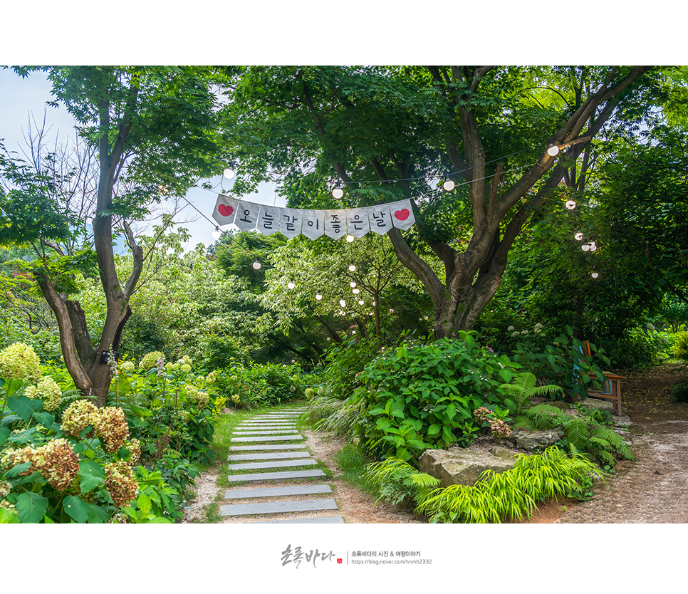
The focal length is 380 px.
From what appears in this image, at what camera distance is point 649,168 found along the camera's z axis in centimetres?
414

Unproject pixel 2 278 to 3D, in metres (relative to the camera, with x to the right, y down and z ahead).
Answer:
(-2.95, -0.16, 3.27)

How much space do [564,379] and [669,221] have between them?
2.25 metres

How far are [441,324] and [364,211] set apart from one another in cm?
188

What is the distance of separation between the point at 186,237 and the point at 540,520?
15.3 ft

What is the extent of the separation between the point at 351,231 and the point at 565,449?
251 cm

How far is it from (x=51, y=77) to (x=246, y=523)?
3383mm

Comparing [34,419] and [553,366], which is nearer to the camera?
[34,419]

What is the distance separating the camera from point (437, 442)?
9.81 ft

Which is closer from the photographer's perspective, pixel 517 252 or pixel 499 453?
pixel 499 453

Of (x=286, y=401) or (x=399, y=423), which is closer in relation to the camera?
(x=399, y=423)

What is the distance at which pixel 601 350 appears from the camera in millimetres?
4285

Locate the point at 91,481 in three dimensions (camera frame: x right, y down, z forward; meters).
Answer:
(-0.96, 0.70, 1.43)

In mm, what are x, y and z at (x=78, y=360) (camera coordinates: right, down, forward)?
(-2009, 483, 2861)

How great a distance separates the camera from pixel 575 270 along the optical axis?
15.3ft

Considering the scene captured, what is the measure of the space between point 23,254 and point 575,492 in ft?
19.0

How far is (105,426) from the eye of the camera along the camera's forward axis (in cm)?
172

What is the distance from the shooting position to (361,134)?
4.03 meters

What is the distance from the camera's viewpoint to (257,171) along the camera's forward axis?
4543 mm

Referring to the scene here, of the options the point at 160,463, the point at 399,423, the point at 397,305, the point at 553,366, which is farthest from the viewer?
the point at 397,305

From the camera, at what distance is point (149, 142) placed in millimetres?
3238

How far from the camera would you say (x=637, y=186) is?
4.21 m

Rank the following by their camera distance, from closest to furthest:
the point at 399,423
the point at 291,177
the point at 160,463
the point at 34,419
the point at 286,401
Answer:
the point at 34,419, the point at 160,463, the point at 399,423, the point at 291,177, the point at 286,401
